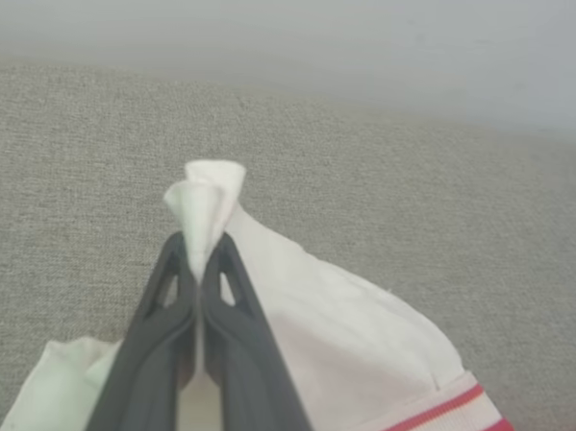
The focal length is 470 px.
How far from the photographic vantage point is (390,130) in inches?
12.51

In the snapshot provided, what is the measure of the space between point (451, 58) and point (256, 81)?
20.4 cm

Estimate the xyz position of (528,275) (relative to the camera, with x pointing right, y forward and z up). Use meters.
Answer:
(0.124, 0.264, -0.031)

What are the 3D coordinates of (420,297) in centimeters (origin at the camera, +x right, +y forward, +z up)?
(5.9, 22.5, -3.7)

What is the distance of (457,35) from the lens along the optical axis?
49.4cm

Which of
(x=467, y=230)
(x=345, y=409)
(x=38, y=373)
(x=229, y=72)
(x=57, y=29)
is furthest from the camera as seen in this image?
(x=229, y=72)

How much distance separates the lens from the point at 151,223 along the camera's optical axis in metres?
0.196

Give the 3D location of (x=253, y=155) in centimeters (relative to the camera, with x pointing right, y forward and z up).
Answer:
(-1.9, 24.9, 3.2)

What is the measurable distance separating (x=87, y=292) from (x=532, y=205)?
0.267 meters

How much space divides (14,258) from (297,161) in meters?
0.151

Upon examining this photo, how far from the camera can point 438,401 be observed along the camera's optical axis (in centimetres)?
19.0

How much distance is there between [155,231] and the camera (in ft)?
0.635

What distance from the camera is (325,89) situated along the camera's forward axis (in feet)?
1.693

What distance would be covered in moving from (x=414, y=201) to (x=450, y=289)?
0.057 m

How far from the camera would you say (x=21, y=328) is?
0.489 ft

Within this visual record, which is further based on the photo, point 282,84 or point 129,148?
point 282,84

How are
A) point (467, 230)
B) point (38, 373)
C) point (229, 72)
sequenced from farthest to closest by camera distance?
point (229, 72)
point (467, 230)
point (38, 373)

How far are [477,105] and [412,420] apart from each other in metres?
0.480

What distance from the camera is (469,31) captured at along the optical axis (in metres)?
0.491

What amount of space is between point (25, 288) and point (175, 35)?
337 millimetres

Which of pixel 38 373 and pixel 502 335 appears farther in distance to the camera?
pixel 502 335

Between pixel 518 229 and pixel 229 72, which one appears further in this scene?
pixel 229 72

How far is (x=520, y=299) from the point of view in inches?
9.84
